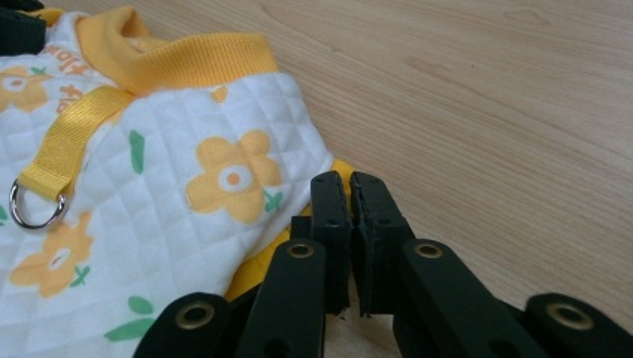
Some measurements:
Does point (253,197) lie beyond 0.033 m of the camera? yes
From where this photo was taken, how far away is point (357,23) (meters)? approximately 0.171 m
At what distance from the camera does point (299,72) appear (meters)? approximately 0.155 m
Give me the direct distance from point (488,82) to point (424,185). (in meters) approximately 0.062 m
Judge whether point (260,245) lies more than 0.2 m away from the camera. no
Estimate depth: point (208,66). (in meters) approximately 0.101 m
